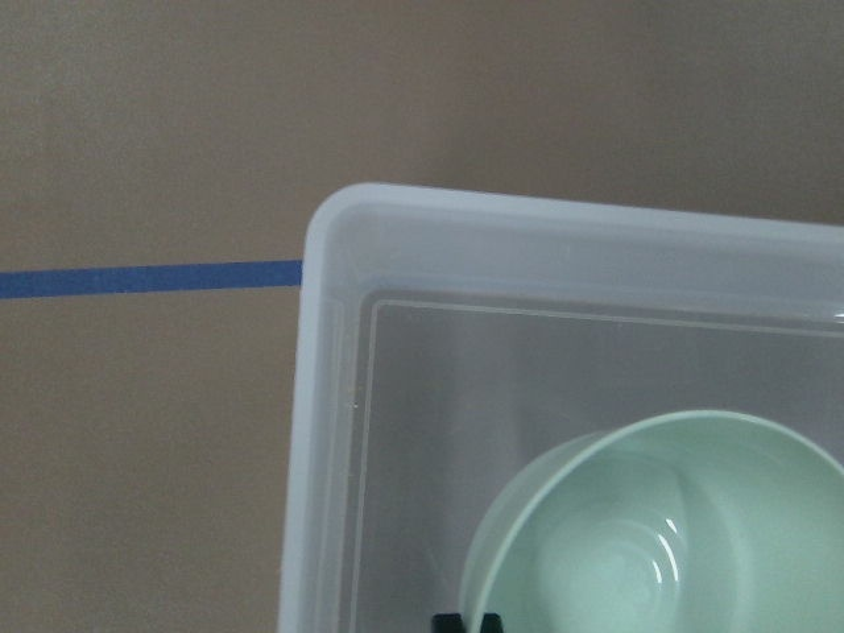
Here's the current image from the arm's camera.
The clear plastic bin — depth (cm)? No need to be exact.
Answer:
24
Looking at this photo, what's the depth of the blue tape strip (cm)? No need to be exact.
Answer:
23
